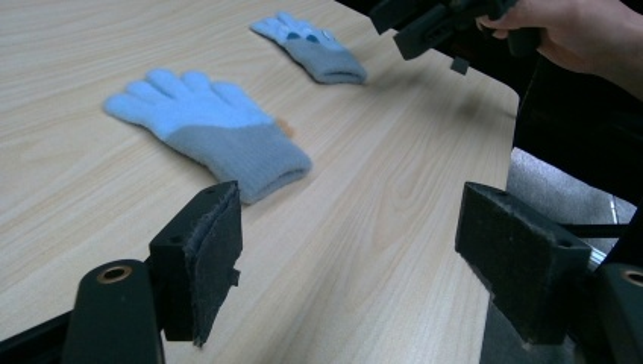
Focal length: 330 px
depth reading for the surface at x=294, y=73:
0.30 meters
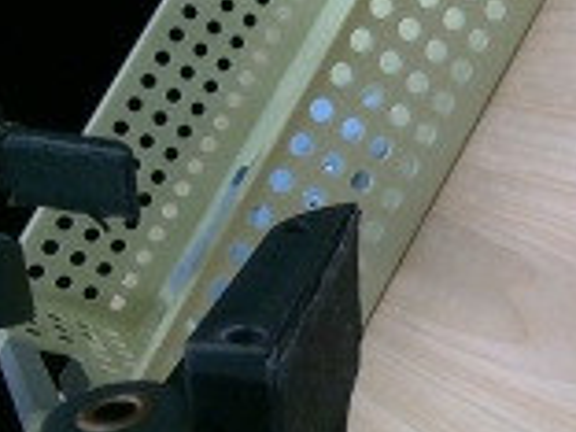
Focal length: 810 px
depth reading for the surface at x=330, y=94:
0.30 meters
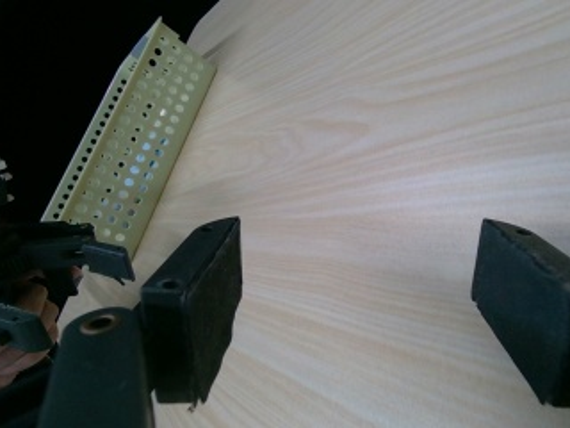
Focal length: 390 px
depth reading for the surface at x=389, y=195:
0.17 meters
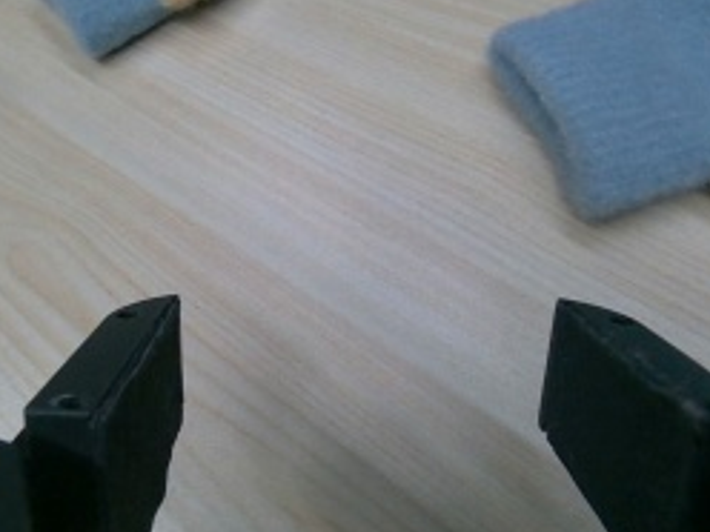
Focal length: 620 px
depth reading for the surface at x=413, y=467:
0.12 meters
